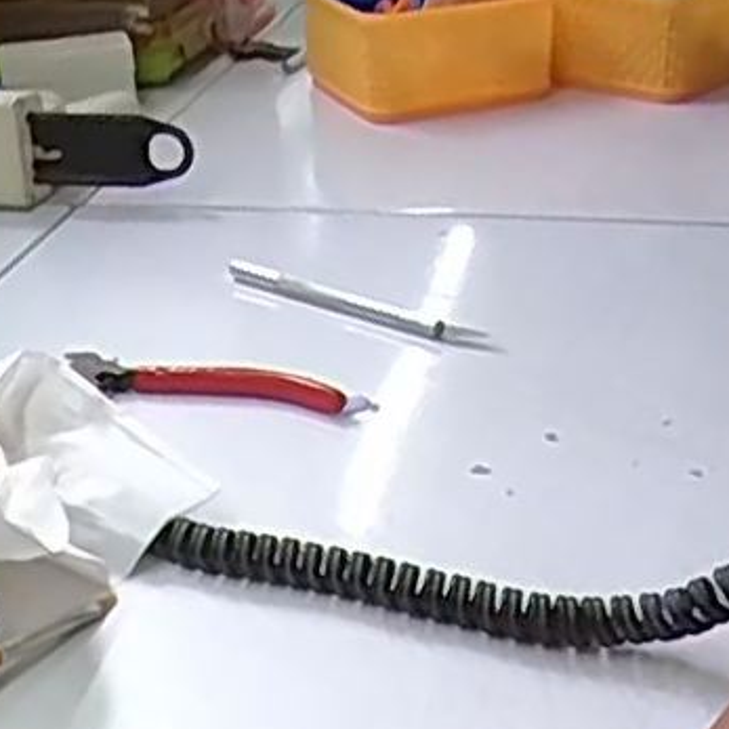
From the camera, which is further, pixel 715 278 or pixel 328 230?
pixel 328 230

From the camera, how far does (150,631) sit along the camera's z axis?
375 mm

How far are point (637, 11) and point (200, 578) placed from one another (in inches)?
21.50

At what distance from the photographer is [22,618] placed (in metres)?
0.378

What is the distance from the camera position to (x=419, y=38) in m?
0.780

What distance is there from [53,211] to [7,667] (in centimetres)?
39.1

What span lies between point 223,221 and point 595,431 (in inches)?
11.13

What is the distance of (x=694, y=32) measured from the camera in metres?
0.822

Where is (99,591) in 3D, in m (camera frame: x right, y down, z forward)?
(-0.081, 0.069, 0.389)

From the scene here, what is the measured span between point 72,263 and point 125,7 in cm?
27.6

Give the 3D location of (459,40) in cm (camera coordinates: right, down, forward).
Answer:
(5.6, -19.1, 77.7)

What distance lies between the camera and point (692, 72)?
84.8cm

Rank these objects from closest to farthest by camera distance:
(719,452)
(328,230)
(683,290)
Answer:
(719,452)
(683,290)
(328,230)

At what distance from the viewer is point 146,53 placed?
2.896 feet

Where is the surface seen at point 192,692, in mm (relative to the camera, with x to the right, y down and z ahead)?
(-48, 91, 353)

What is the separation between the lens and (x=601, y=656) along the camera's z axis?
13.92 inches

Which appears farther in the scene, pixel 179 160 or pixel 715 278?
pixel 179 160

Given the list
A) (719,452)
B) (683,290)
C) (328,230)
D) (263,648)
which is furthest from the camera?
(328,230)

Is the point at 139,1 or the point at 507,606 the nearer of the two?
the point at 507,606

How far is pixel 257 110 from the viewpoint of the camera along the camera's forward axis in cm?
102.2

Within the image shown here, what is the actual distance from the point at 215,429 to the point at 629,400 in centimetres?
15.5

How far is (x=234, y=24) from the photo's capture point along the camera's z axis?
101.6 cm

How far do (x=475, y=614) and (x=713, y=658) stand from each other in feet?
0.217
